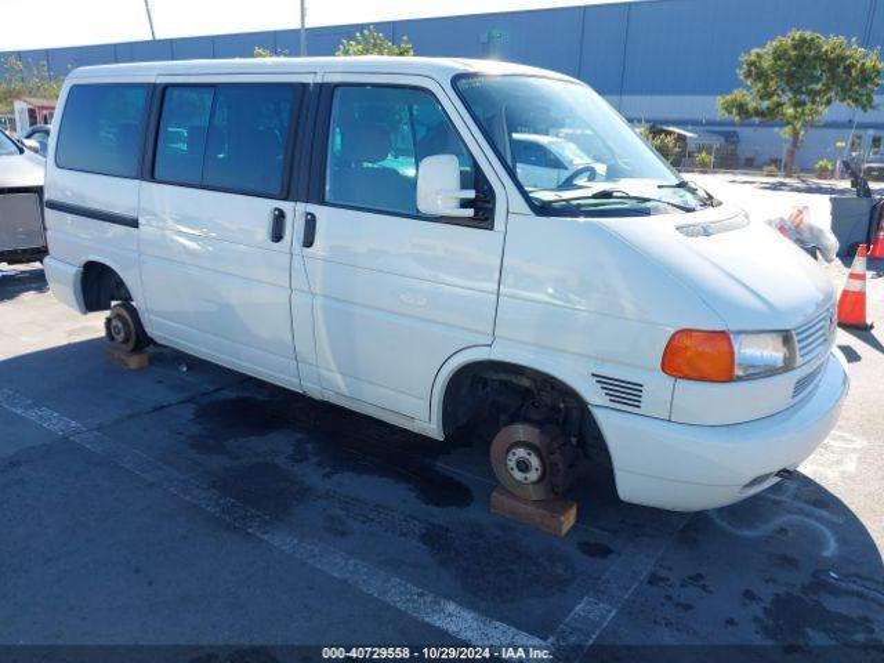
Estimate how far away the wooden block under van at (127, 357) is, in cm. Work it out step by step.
Opposite edges: (105, 354), (149, 362)
Physical size ~ 35.3 cm
Size in the image = sqrt((149 - 105)**2 + (362 - 354)**2) = 45 px
Focal length ~ 670 px
Depth = focal length * physical size / size in the image = 670 * 35.3 / 45 = 525.6 cm
